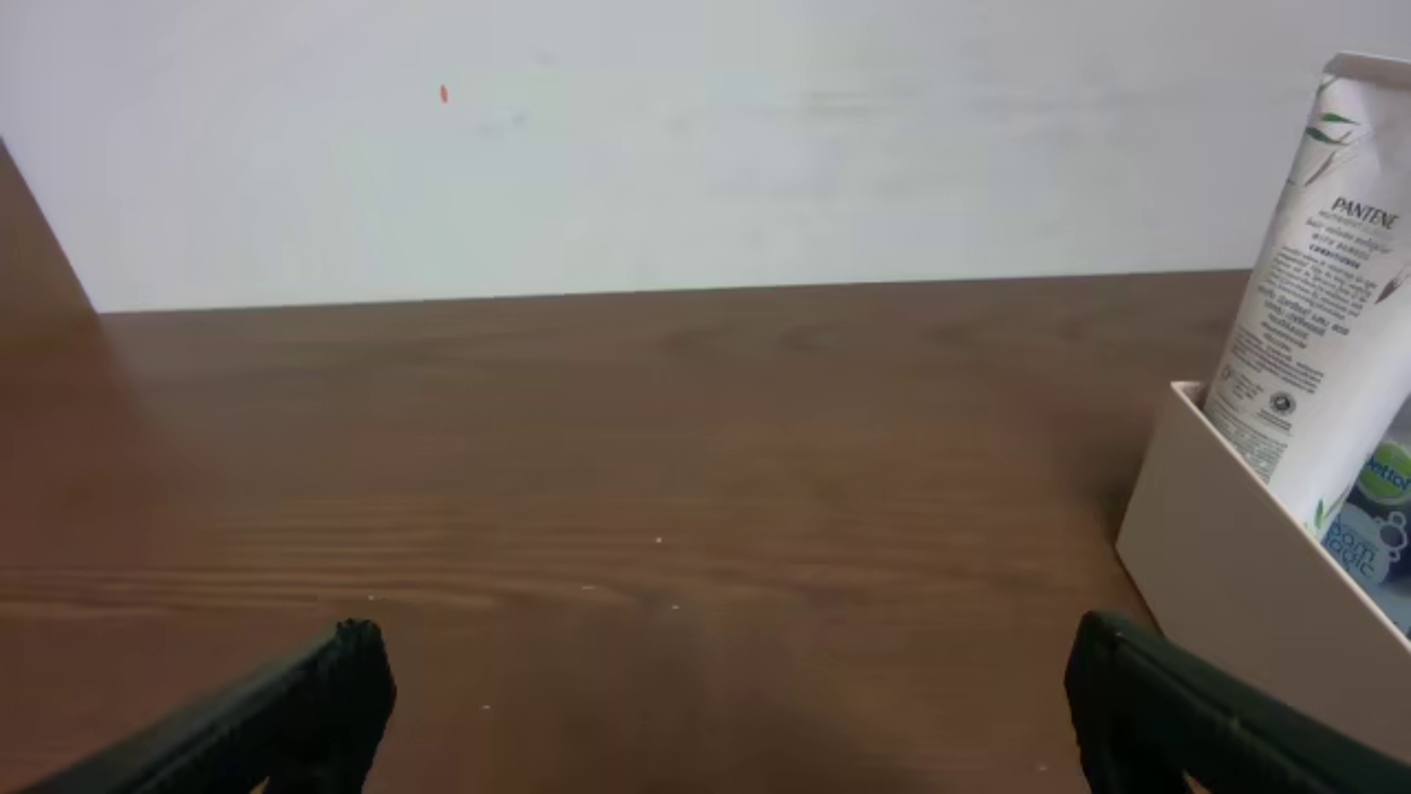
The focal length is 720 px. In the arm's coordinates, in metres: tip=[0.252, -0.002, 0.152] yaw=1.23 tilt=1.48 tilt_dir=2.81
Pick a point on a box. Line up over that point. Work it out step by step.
Box: at (1257, 603)
Spot straight below the gripper: below the picture
Error right in the picture ≈ 0.176 m
Error up in the picture ≈ 0.100 m
Picture right, in the arm's axes = (cos(yaw), sin(yaw)) = (cos(1.23), sin(1.23)) = (0.334, 0.942)
Picture up, in the arm's axes = (-sin(yaw), cos(yaw)) = (-0.942, 0.334)
Move = error right * picture right + error up * picture up = 0.176 * (0.334, 0.942) + 0.100 * (-0.942, 0.334) = (-0.035, 0.199) m
New position = tip + move = (0.252, -0.002) + (-0.035, 0.199) = (0.217, 0.197) m
Distance to move = sqrt((-0.035)^2 + 0.199^2) = 0.202 m
Lined up already (within 0.02 m)? 0.202 >= 0.02, so no
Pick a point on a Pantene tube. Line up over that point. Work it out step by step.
Pantene tube: at (1310, 387)
Spot straight below the gripper: below the picture
Error right in the picture ≈ 0.192 m
Error up in the picture ≈ 0.134 m
Picture right, in the arm's axes = (cos(yaw), sin(yaw)) = (cos(1.23), sin(1.23)) = (0.334, 0.942)
Picture up, in the arm's axes = (-sin(yaw), cos(yaw)) = (-0.942, 0.334)
Move = error right * picture right + error up * picture up = 0.192 * (0.334, 0.942) + 0.134 * (-0.942, 0.334) = (-0.062, 0.226) m
New position = tip + move = (0.252, -0.002) + (-0.062, 0.226) = (0.190, 0.224) m
Distance to move = sqrt((-0.062)^2 + 0.226^2) = 0.234 m
Lined up already (within 0.02 m)? 0.234 >= 0.02, so no
